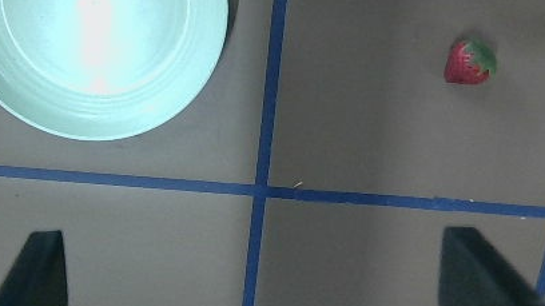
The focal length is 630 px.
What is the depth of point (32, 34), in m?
0.455
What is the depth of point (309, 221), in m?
0.501
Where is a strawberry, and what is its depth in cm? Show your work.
Position in the image: (470, 64)
Opposite edges: (470, 40), (470, 83)
Size in pixels = 83 - 40 = 43 px
True size: about 3.0 cm
Distance = focal length * true size / size in pixels = 630 * 3.0 / 43 = 44.0 cm
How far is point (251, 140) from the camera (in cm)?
48.2
